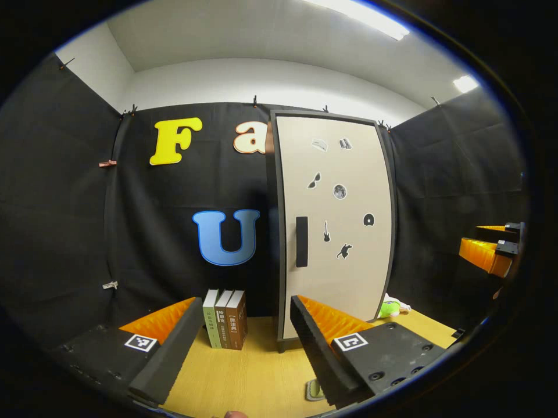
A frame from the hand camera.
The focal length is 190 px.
The z-distance from the camera to pixel column 287, row 216 is 482 mm.
The depth of pixel column 123, row 214 is 662 mm.
The Euclidean distance from pixel column 123, row 214 to pixel column 208, row 255 measures 495 mm.
From where the picture was taken, pixel column 208, row 255 is about 824 mm away.
Pixel column 119, row 166 sits 663 mm from the camera.
Out of pixel column 182, row 256 and pixel column 351, row 143, closest to the camera is pixel column 351, row 143.
Pixel column 167, row 301 is at a depth of 720 mm.
